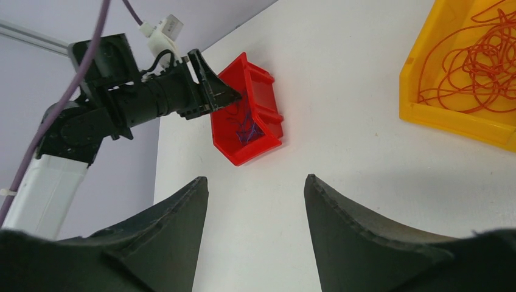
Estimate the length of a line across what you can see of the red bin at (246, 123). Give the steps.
Real size ≈ 18.8 cm
Opposite edges: (232, 62), (254, 157)
Size in the image = √((254 - 232)² + (157 - 62)²) = 98 px
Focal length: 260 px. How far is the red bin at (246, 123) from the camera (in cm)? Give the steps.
Distance from the camera = focal length × real size / size in the image = 260 × 18.8 / 98 = 49.9 cm
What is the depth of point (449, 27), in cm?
28.9
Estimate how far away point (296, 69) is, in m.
0.491
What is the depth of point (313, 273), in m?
0.406
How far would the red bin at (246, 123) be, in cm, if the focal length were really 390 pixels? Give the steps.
Distance from the camera = focal length × real size / size in the image = 390 × 18.8 / 98 = 74.8 cm
